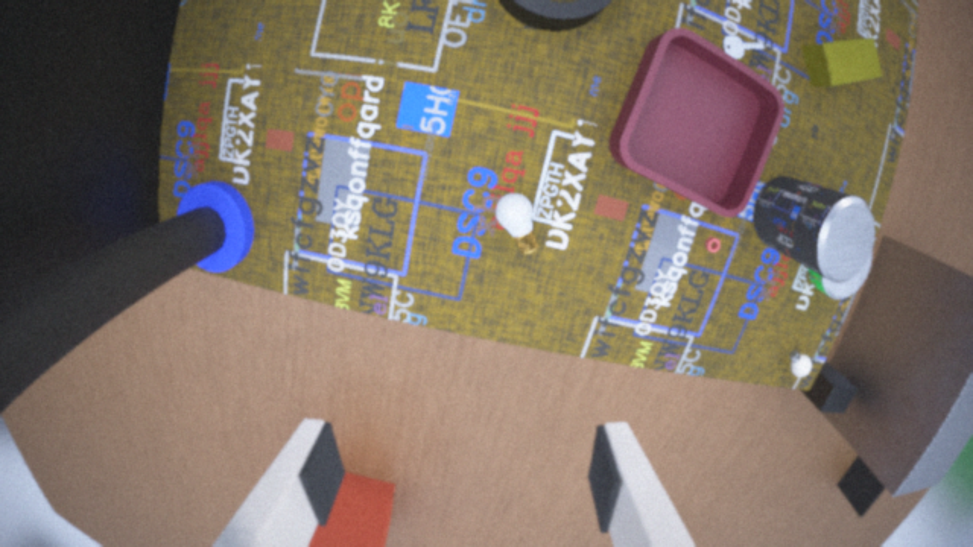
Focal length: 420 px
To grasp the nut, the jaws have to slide right.
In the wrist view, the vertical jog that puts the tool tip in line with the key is 7 in up.
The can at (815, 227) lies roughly 12 in from the fingertips.
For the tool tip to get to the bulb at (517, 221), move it 1 in right, 1 in up and 9 in forward.
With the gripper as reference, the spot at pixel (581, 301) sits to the right.
